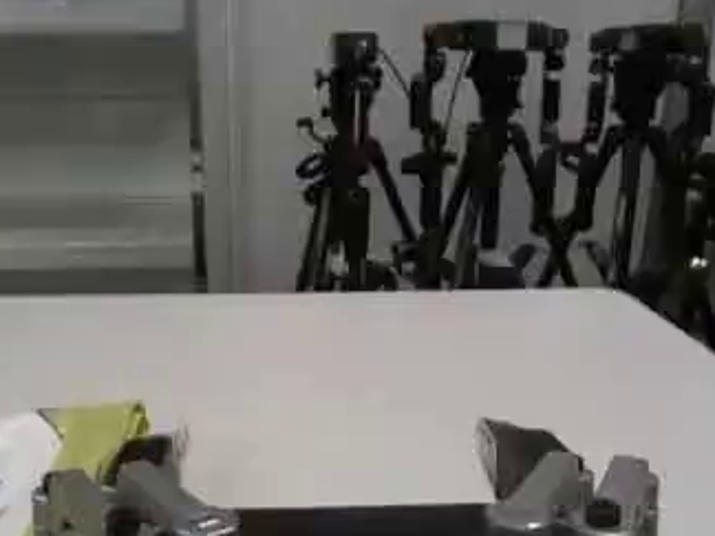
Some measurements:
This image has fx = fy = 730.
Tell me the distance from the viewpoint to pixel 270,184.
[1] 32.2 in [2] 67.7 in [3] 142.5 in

2

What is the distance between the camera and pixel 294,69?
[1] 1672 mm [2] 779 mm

1

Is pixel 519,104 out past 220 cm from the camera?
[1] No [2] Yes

1

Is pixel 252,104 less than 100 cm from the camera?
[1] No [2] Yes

1

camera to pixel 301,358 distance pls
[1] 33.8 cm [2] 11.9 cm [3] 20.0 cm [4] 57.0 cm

4

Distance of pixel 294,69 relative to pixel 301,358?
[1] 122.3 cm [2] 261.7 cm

1

